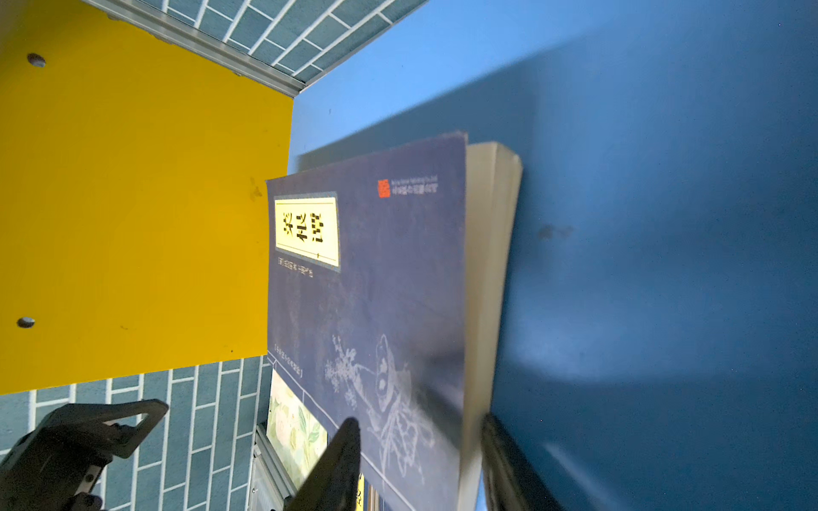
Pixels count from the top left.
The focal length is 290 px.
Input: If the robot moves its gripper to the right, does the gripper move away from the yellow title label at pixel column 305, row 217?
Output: Yes
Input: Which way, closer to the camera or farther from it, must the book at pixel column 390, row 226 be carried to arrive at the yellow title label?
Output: Farther
